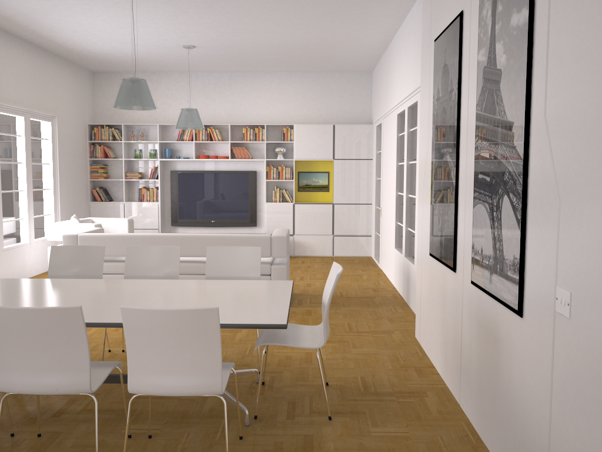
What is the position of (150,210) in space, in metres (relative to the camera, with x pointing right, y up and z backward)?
(-2.85, 0.08, -9.86)

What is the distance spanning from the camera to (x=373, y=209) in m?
9.56

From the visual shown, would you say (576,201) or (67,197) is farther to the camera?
(67,197)

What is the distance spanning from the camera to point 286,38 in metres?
7.51

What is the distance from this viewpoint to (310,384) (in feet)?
12.8

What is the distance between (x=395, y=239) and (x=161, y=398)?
4390 mm

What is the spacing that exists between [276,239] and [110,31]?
3.83m

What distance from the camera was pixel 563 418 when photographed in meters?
2.10

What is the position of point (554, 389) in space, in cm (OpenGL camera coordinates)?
(106, -73, -218)

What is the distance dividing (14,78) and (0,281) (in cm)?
447

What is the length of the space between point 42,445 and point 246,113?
7.81m

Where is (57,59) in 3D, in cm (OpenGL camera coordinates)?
(-402, 256, -860)

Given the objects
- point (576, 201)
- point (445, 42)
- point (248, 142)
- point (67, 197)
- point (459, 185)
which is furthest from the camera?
point (248, 142)

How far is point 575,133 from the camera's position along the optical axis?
202cm

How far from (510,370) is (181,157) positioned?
329 inches

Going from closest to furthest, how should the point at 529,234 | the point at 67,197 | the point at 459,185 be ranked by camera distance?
1. the point at 529,234
2. the point at 459,185
3. the point at 67,197

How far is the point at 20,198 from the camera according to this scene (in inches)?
300

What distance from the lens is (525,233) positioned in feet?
8.08

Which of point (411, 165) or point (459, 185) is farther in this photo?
point (411, 165)

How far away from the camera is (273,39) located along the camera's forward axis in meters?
7.57

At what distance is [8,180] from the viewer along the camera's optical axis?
731 centimetres

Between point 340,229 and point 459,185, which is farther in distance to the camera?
point 340,229

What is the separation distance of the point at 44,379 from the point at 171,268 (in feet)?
6.41
